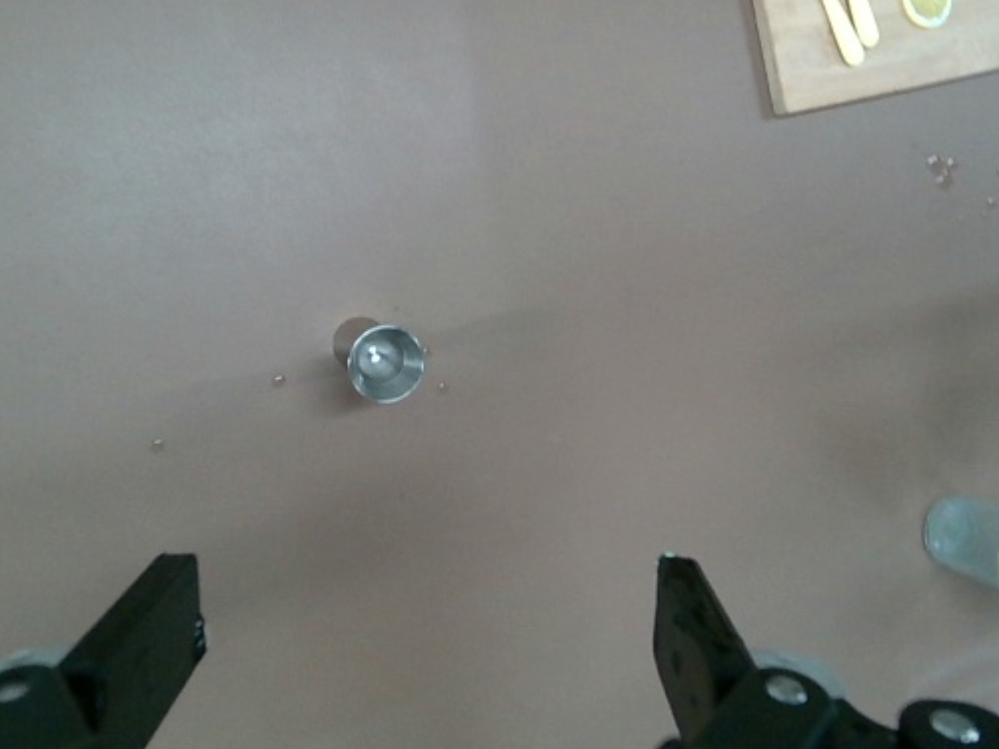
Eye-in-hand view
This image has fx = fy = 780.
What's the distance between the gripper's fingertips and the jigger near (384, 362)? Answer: 12.8 inches
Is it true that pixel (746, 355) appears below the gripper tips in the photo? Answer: no
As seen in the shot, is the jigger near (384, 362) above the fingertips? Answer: yes
